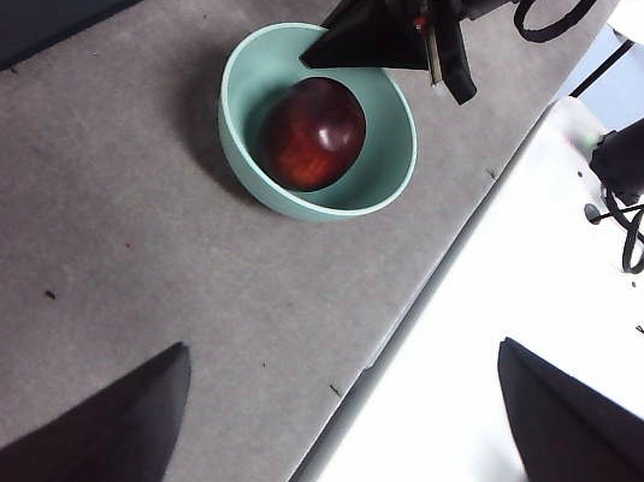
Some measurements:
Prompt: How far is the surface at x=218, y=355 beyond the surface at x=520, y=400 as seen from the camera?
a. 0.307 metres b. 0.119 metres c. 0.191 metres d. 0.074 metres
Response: c

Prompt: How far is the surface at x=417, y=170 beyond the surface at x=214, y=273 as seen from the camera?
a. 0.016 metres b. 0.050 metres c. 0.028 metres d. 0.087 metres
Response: d

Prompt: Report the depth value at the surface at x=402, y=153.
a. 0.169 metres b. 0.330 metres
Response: b

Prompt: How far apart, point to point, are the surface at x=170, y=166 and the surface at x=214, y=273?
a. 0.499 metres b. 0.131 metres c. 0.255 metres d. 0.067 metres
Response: d

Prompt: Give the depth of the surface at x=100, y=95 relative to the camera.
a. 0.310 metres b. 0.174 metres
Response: a

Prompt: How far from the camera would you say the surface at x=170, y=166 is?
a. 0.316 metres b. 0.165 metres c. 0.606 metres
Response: a

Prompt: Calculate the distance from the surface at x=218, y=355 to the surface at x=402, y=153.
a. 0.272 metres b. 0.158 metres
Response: b

